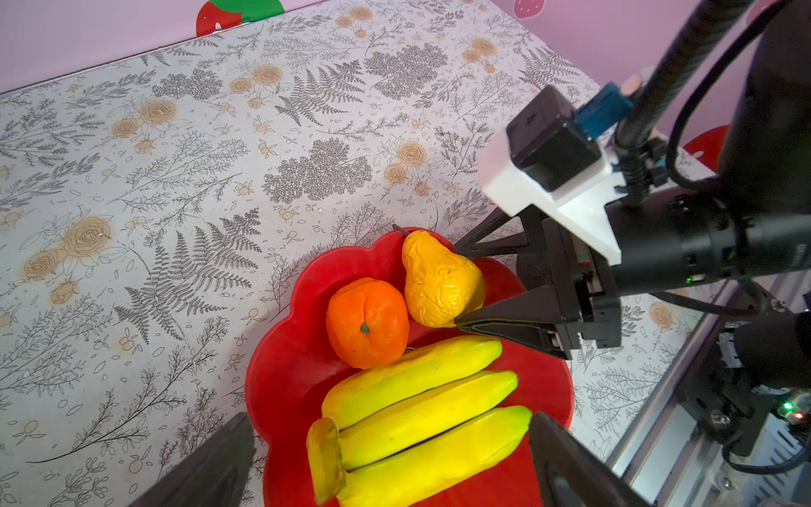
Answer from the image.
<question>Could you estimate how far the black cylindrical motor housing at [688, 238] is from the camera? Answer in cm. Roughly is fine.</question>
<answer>15cm</answer>
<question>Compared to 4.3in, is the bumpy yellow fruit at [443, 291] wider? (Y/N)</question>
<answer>N</answer>
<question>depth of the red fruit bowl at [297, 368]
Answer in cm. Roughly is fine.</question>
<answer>23cm</answer>
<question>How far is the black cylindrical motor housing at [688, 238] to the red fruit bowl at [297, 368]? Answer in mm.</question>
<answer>268mm</answer>
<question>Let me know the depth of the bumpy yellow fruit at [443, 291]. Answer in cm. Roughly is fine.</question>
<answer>22cm</answer>
